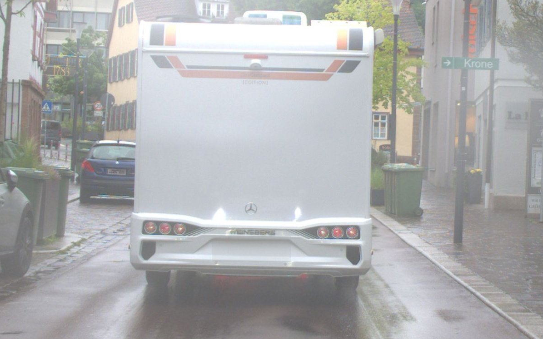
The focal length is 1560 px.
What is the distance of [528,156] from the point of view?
120 feet

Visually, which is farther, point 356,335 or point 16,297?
point 16,297

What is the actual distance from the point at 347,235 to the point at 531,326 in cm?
181

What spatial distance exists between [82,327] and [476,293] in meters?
5.19

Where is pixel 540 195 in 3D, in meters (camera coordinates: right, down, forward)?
(5.80, 0.56, 33.40)

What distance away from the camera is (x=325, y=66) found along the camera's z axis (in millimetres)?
14177

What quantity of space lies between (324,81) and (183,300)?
2353mm

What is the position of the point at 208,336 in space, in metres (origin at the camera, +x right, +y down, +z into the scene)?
(-0.60, 1.58, 14.90)

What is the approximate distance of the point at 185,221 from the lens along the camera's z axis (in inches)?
557

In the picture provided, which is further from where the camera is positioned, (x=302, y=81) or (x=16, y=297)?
(x=16, y=297)

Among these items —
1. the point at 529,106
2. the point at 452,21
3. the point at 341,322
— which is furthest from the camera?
the point at 452,21

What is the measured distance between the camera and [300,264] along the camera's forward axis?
14.1 metres

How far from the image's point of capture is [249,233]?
556 inches

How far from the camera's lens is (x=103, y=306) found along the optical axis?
1427cm

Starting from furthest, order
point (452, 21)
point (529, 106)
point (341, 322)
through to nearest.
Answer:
point (452, 21) → point (529, 106) → point (341, 322)

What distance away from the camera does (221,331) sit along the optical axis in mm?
14088

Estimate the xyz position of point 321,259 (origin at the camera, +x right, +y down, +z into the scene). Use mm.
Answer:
(450, 809, 14094)

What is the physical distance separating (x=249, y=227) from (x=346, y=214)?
90 centimetres

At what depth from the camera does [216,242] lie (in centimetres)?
1410

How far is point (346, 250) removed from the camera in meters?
14.1

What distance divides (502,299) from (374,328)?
5.79ft

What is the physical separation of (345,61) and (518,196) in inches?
908

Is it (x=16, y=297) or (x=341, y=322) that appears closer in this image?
(x=341, y=322)
